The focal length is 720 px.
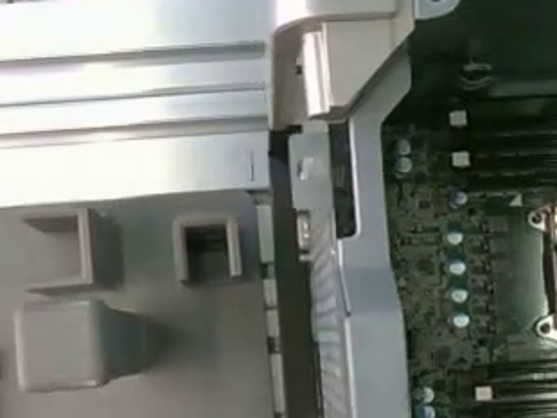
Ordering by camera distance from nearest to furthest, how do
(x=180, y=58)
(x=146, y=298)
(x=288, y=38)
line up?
(x=288, y=38) → (x=146, y=298) → (x=180, y=58)

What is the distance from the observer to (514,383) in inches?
13.80

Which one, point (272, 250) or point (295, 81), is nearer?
point (295, 81)

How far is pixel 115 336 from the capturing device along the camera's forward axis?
10.10 inches

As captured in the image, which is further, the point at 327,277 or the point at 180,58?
the point at 180,58

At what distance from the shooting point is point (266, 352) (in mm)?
362

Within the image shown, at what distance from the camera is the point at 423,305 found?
14.10 inches

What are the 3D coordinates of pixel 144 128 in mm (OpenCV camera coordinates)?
(-71, -42, 385)

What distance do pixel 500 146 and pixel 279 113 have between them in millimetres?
129

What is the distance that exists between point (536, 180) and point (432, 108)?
65mm

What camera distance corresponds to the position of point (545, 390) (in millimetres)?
351

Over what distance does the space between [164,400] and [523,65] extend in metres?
0.24

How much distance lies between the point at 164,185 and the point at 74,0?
4.38 inches

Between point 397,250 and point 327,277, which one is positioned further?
point 397,250

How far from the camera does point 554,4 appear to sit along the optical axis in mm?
259

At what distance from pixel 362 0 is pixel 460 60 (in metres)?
0.12

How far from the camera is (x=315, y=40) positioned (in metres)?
0.23

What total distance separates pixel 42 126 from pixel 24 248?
0.07 m

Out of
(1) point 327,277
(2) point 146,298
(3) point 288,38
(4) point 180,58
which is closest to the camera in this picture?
(3) point 288,38

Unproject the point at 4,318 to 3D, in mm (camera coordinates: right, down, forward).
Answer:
(-140, 56, 360)

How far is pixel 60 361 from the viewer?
8.82 inches

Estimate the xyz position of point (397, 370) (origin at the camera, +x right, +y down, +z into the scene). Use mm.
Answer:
(35, 47, 202)

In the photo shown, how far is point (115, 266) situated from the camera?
0.36 meters
